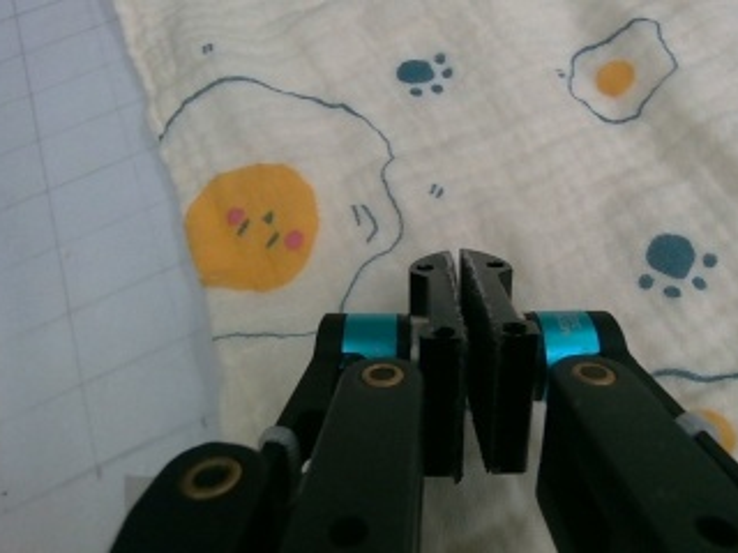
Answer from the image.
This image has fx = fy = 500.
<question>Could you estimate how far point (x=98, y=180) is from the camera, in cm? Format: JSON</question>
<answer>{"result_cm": 14.5}</answer>
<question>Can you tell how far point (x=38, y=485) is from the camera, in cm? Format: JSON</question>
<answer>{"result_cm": 11.2}</answer>
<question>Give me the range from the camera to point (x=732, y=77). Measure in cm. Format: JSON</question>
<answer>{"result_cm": 13.1}</answer>
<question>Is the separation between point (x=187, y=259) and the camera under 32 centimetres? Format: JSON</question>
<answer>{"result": true}</answer>
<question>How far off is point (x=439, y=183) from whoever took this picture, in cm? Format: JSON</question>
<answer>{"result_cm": 12.9}</answer>
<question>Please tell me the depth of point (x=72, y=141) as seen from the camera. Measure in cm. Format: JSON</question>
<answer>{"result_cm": 15.2}</answer>
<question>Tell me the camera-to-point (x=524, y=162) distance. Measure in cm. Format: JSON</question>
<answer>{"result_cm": 12.8}</answer>
